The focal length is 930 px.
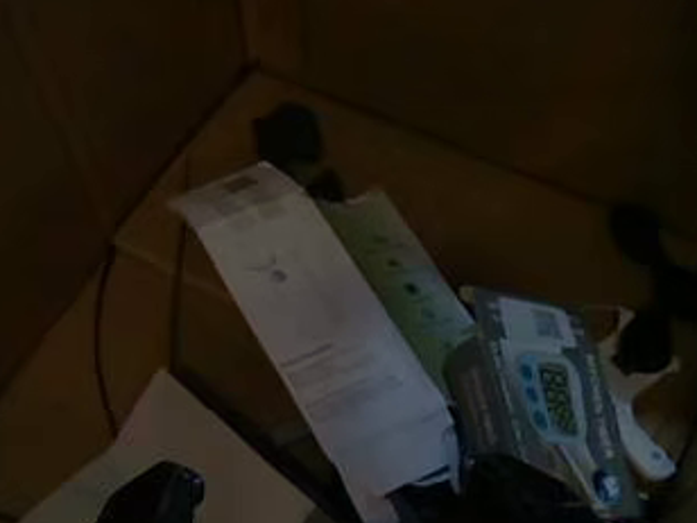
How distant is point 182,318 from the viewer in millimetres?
418

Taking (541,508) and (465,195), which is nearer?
(541,508)

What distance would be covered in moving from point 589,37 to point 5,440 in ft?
0.962

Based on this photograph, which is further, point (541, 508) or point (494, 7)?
point (494, 7)

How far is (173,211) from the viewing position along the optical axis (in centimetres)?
44.3

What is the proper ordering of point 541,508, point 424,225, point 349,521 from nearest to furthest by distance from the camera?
1. point 541,508
2. point 349,521
3. point 424,225

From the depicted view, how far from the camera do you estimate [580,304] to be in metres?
0.422

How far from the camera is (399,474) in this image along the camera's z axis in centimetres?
34.8

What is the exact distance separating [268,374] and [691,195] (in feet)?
0.656

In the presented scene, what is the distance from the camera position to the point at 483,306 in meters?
0.370

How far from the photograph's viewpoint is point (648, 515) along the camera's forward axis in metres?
0.368

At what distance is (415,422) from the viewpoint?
1.165 ft

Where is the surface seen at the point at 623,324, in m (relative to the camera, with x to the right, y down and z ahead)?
(0.119, 0.028, 0.415)

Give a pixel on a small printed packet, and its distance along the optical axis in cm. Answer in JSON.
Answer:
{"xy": [557, 406], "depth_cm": 36.7}

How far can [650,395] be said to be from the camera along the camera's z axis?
0.403 metres

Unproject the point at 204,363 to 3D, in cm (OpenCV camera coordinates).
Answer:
(-6.3, 4.5, 40.6)

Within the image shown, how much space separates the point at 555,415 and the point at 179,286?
0.576 feet

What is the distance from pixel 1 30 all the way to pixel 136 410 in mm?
153
